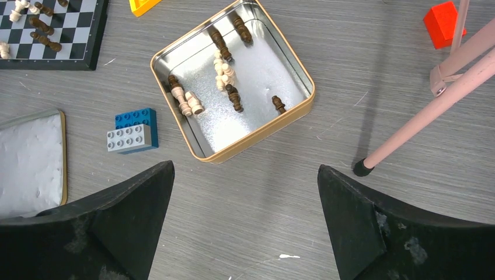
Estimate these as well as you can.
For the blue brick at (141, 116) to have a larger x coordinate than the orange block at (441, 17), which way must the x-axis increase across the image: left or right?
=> Left.
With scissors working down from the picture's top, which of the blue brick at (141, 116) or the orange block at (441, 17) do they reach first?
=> The orange block.
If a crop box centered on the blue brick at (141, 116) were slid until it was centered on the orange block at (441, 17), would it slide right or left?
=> Right.
